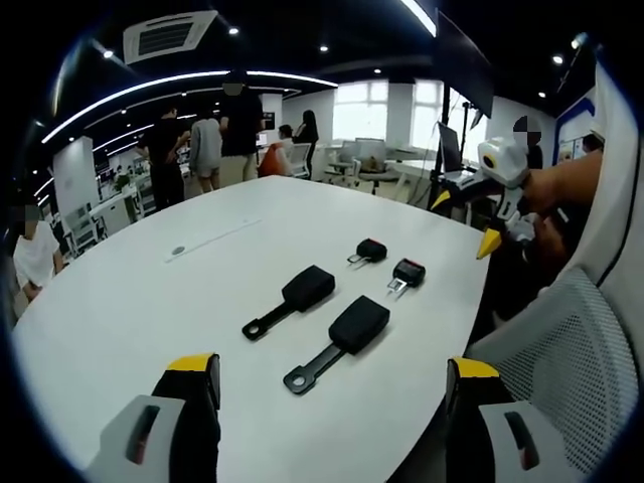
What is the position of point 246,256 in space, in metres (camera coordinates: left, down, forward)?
(0.169, -0.002, 0.406)

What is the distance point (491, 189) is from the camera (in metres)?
0.27

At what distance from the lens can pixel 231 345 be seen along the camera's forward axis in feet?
0.76

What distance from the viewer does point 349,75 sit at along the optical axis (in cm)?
374.8

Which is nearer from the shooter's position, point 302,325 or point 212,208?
point 302,325

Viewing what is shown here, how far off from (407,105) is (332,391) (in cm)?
501.0

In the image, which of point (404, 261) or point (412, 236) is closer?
point (404, 261)

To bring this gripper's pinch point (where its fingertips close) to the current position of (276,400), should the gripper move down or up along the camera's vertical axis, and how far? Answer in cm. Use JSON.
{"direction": "down", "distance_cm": 9.0}

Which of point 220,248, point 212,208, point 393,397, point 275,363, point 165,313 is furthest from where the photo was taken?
point 212,208

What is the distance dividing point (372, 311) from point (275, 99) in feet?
22.37

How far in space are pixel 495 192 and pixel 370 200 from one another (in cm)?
49.0

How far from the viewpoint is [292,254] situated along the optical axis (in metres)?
0.42

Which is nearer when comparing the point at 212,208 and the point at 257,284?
the point at 257,284

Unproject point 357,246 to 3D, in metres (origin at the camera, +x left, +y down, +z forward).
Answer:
(-0.055, -0.022, 0.422)

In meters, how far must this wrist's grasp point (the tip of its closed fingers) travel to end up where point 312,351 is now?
0.14

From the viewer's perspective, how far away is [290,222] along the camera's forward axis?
54.3 centimetres

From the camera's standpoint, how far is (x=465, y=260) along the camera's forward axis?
41.8 cm

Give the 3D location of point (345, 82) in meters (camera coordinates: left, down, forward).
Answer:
(-0.389, -4.411, 4.037)

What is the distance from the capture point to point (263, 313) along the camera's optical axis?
0.28 meters

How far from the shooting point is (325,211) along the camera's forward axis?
0.61 metres

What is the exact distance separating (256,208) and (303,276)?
0.41m

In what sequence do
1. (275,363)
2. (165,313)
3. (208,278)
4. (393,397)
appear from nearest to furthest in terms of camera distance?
(393,397) < (275,363) < (165,313) < (208,278)

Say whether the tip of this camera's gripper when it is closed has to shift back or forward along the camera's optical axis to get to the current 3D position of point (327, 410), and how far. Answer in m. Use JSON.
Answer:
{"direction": "forward", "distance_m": 0.060}

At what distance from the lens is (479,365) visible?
0.08 metres

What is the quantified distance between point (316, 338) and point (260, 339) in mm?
72

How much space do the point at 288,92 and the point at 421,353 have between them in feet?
22.53

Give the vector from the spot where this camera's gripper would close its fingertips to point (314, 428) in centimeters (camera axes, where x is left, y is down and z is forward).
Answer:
(1.9, 10.6, 4.1)
